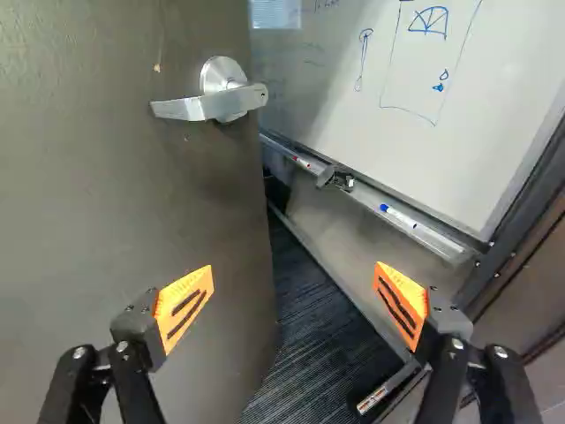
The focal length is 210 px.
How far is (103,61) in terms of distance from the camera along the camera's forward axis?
0.194m

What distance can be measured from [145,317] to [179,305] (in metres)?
0.025

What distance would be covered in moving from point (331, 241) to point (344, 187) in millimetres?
523

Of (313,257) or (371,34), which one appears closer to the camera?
(371,34)

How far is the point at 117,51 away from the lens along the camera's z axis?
0.200 meters

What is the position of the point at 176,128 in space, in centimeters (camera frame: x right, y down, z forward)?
(-15.0, -12.0, 27.4)

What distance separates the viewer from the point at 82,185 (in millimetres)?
211

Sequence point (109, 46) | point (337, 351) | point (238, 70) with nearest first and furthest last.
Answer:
point (109, 46)
point (238, 70)
point (337, 351)

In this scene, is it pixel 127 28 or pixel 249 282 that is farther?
pixel 249 282

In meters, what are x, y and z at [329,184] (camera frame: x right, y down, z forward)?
(0.147, -0.135, 0.781)

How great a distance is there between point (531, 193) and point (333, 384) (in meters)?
0.909

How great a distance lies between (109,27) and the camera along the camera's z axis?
0.619 feet

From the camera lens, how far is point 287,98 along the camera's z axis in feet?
3.314

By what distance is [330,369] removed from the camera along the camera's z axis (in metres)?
0.895

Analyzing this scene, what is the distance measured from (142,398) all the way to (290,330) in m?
1.052

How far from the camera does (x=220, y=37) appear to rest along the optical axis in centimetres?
28.2

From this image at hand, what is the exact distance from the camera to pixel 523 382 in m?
0.082
